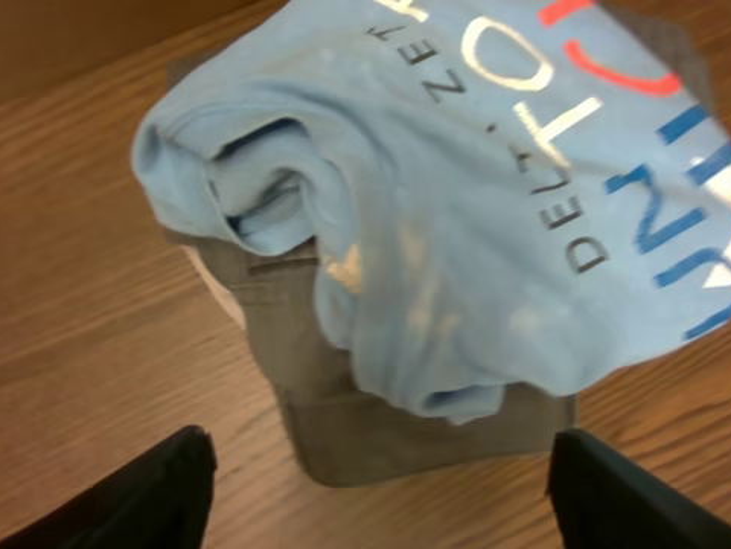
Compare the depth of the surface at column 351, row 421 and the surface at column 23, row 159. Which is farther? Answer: the surface at column 23, row 159
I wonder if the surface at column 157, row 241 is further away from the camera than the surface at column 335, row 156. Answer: yes
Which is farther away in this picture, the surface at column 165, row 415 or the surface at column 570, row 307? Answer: the surface at column 165, row 415
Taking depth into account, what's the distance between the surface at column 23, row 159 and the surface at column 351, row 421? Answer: about 27.9 cm
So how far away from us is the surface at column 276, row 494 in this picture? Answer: about 30.3 cm
